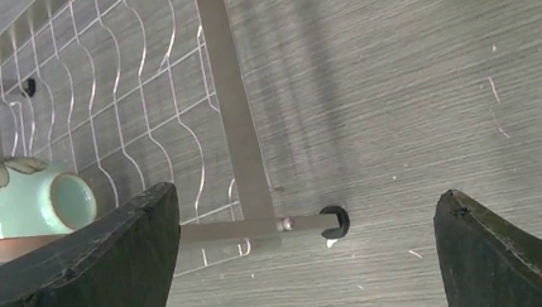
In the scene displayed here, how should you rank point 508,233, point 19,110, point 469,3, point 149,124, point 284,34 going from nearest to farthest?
point 508,233, point 469,3, point 284,34, point 149,124, point 19,110

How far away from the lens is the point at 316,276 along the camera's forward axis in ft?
1.300

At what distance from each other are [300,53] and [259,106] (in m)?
0.056

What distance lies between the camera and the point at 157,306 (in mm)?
133

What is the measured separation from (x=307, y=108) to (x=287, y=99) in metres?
0.021

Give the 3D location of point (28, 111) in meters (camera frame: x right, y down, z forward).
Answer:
(-0.290, -0.051, 0.680)

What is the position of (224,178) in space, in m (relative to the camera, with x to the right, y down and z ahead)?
(-0.037, 0.021, 0.458)

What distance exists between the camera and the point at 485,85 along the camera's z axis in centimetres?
31.4

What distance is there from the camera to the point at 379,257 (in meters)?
0.361

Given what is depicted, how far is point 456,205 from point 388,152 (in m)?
0.234

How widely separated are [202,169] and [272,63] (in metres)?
0.114

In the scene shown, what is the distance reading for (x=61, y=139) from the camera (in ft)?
2.063

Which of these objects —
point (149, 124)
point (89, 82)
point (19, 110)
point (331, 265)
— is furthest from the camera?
point (19, 110)

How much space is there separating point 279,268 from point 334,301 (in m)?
0.052

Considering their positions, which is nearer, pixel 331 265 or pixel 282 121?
pixel 331 265

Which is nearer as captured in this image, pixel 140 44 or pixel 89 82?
pixel 140 44

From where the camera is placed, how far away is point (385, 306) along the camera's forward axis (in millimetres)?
358

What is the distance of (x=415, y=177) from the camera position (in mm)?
345

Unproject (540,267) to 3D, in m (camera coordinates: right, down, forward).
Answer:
(0.044, 0.019, 0.086)

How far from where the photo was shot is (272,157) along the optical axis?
42.4 centimetres

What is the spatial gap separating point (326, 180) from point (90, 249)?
0.300m

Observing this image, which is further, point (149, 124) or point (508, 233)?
point (149, 124)

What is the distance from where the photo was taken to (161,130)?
0.513 m
